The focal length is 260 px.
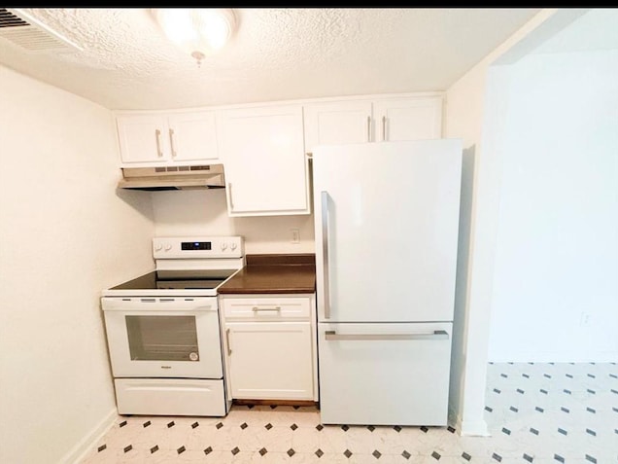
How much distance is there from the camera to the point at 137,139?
1.90 meters

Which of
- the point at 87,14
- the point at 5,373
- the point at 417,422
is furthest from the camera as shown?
the point at 417,422

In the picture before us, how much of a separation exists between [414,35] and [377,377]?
5.96 feet

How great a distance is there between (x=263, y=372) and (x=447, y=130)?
2043 millimetres

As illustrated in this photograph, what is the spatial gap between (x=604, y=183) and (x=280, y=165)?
2.38 m

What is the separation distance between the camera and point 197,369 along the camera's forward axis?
5.64 feet

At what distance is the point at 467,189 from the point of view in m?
1.51

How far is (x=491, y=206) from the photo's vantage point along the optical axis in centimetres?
142

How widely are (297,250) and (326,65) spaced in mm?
1377

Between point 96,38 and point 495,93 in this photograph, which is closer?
point 96,38

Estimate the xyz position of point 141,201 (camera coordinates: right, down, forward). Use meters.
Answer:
(-1.39, -0.25, 2.13)

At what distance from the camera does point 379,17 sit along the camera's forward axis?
104 centimetres

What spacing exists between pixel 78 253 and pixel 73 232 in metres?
0.13

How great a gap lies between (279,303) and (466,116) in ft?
5.26

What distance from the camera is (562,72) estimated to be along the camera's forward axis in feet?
6.00

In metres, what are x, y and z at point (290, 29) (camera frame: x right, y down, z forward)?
(-0.08, -0.86, 1.10)

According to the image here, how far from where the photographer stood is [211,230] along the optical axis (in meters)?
2.29

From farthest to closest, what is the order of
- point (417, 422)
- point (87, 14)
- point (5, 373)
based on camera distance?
point (417, 422) → point (5, 373) → point (87, 14)

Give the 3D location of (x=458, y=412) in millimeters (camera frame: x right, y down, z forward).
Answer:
(939, 1140, 1632)

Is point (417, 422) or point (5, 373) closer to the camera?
point (5, 373)

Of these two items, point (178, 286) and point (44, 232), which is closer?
point (44, 232)

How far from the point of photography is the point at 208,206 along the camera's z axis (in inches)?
89.0

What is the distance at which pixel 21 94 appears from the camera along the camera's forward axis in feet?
4.33
